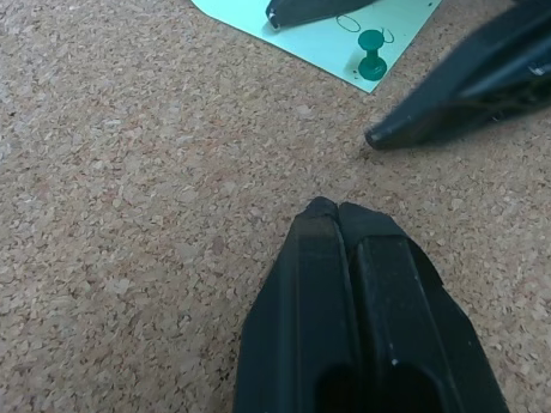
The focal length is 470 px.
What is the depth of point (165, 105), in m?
0.12
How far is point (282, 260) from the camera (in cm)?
7.9
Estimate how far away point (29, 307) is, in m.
0.10
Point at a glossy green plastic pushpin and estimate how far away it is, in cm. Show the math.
Location: (371, 68)
Edge pixels: (372, 30), (372, 80)
Apparent size = 80 - 30 = 50 px
Real size ≈ 1.3 cm
Depth = focal length * real size / apparent size = 470 * 1.3 / 50 = 12.2 cm
